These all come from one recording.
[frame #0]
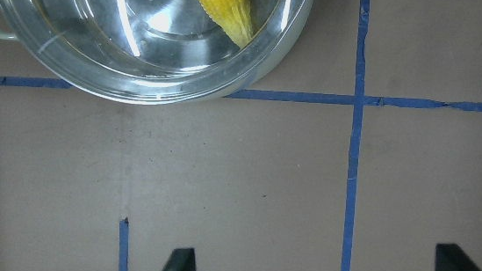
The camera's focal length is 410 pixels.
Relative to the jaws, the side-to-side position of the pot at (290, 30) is 0.007m left.
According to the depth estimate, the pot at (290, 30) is 0.302m from the camera.
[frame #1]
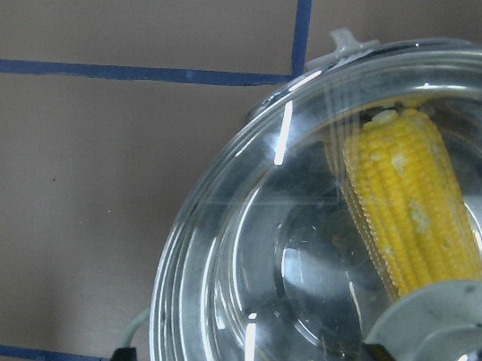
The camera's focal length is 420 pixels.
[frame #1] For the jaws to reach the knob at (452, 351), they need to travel 0.063m right, 0.016m up and 0.027m back.
